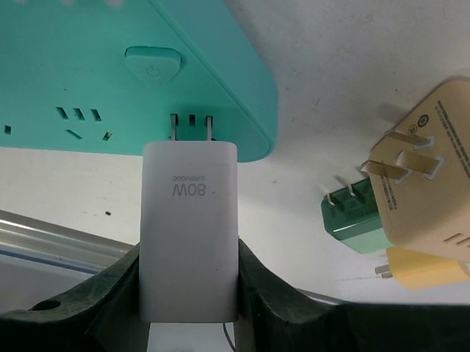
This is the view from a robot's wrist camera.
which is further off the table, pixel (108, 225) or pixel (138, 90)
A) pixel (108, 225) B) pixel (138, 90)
B
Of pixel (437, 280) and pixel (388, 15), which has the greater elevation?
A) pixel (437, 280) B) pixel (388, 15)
A
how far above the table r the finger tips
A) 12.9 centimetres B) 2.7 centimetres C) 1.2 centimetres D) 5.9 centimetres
D
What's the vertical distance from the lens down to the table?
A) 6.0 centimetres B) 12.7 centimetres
B
